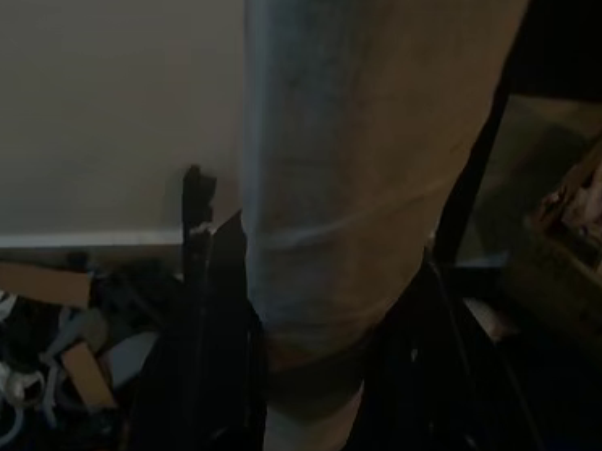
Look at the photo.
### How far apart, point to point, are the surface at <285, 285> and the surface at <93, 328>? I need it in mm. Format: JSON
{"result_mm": 618}

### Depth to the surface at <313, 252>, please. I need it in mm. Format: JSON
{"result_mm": 64}

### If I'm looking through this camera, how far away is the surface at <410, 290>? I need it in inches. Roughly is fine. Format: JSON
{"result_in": 3}

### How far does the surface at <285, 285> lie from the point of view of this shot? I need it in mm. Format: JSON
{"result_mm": 68}

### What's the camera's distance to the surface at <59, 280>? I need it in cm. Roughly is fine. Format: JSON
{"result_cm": 64}

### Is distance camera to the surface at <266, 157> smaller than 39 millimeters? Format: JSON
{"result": false}

